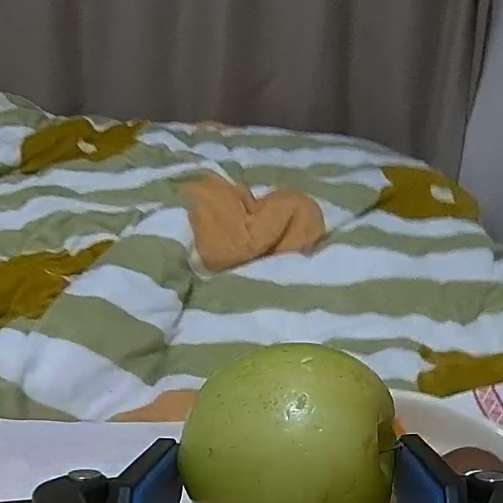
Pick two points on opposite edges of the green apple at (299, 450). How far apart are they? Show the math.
Physical size: about 4.8 cm
Endpoints: (179, 450), (393, 450)
Apparent size = 393 - 179 = 214 px
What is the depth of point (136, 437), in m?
0.376
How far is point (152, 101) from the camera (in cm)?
135.2
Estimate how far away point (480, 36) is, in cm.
120.0
